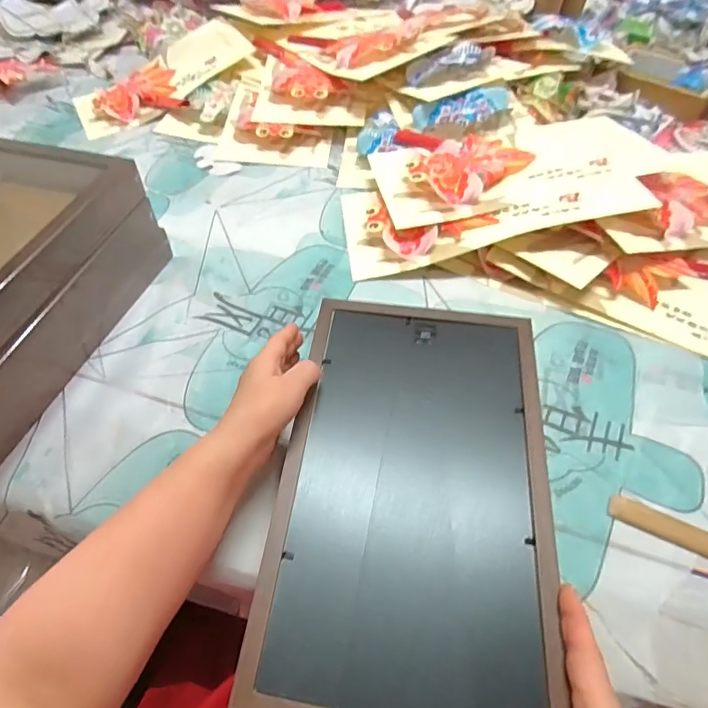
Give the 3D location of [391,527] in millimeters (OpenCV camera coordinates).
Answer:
(25, 127, 357)

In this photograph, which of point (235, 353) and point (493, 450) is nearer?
point (493, 450)

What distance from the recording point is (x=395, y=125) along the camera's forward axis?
29.06 inches

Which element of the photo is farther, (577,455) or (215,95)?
(215,95)

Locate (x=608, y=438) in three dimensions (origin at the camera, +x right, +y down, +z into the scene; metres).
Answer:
(0.221, 0.077, 0.461)

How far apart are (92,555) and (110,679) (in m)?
0.07

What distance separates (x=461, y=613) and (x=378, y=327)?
0.25m

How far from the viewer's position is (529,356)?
457 mm

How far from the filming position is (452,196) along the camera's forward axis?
607mm

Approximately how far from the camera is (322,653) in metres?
0.31

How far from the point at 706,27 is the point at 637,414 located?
0.89m

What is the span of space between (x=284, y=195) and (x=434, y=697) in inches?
23.62

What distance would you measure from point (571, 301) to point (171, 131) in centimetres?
67.4

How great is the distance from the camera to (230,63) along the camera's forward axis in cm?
84.7

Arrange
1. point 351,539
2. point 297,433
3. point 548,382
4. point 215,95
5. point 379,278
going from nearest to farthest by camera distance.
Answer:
point 351,539
point 297,433
point 548,382
point 379,278
point 215,95

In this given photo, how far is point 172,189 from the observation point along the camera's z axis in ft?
2.25

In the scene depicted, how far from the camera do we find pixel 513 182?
61.4cm

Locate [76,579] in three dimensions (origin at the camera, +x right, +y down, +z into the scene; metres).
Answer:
(-0.165, 0.134, 0.265)

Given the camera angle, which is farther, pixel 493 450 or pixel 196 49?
pixel 196 49

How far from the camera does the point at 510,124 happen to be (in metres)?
0.73

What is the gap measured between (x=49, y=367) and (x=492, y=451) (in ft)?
1.38

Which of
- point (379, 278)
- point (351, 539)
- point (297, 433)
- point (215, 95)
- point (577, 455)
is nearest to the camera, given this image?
point (351, 539)

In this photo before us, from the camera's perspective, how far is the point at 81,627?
25.4 centimetres
